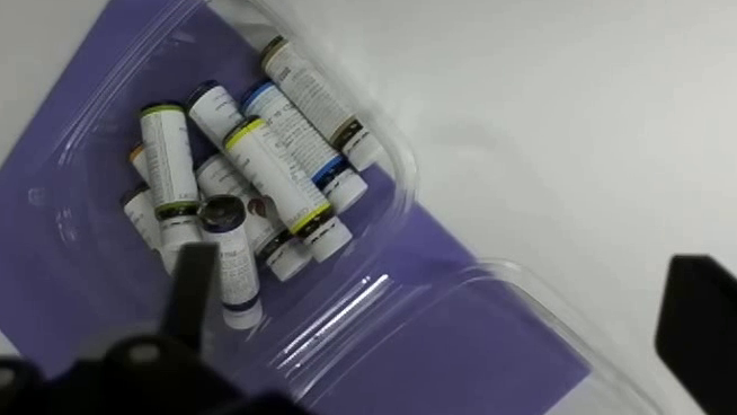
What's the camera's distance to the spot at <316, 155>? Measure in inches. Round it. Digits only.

16

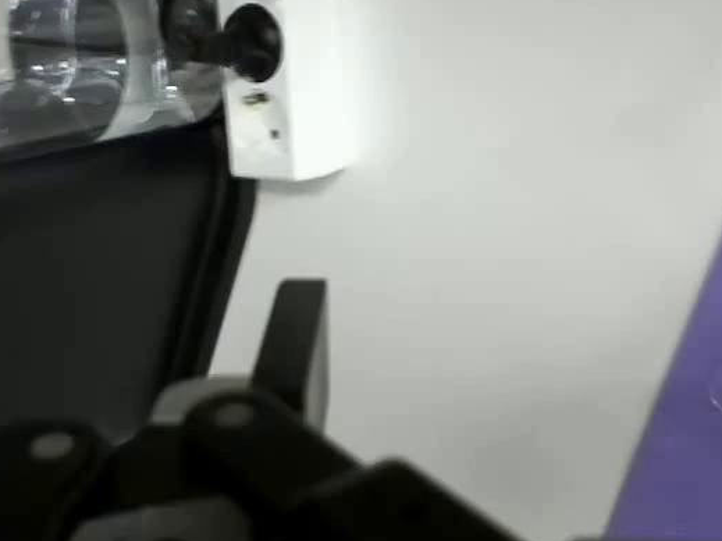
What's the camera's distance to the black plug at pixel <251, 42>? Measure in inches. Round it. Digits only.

20

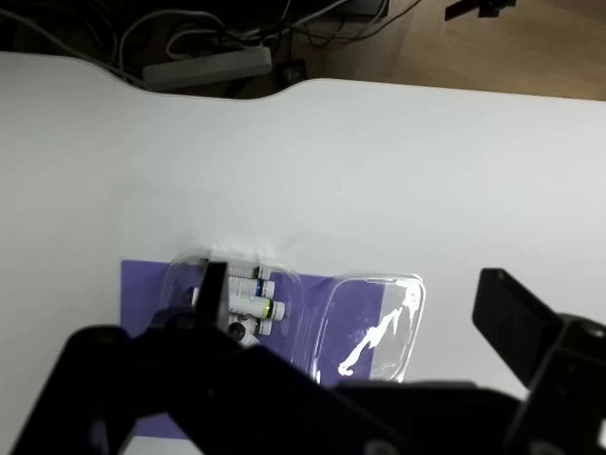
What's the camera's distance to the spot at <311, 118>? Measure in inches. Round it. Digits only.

21

